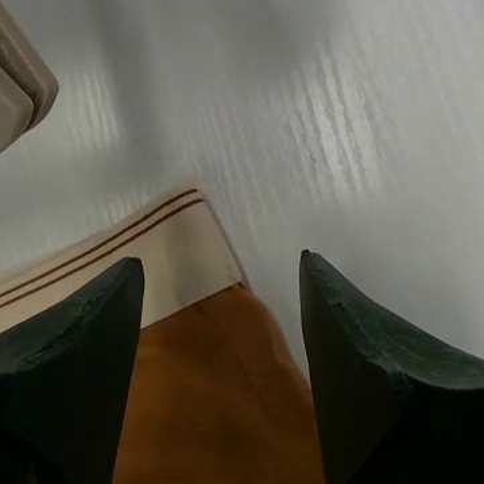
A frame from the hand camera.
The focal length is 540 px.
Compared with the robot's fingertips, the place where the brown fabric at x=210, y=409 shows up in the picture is lower.
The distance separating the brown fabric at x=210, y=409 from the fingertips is 6 centimetres.
